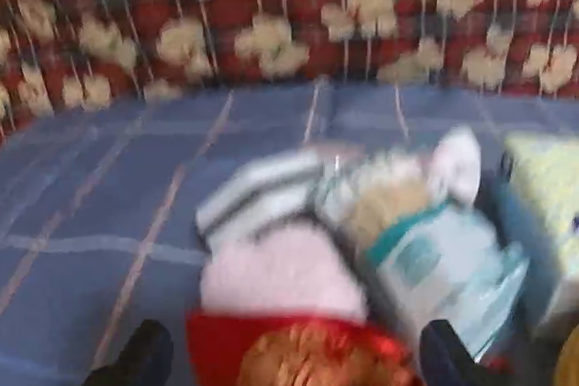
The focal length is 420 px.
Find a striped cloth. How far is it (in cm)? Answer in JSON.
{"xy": [257, 187], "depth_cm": 20.2}
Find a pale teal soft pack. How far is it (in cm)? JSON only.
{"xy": [435, 256], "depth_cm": 14.3}
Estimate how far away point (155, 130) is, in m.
0.394
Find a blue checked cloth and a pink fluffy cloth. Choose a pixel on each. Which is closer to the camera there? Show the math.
Blue checked cloth: pixel (30, 269), depth ≈ 23.9 cm
Pink fluffy cloth: pixel (277, 277), depth ≈ 18.3 cm
Comparison: 18.3 < 23.9
Closer: pink fluffy cloth
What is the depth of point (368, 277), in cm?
17.1
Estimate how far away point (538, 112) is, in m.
0.394
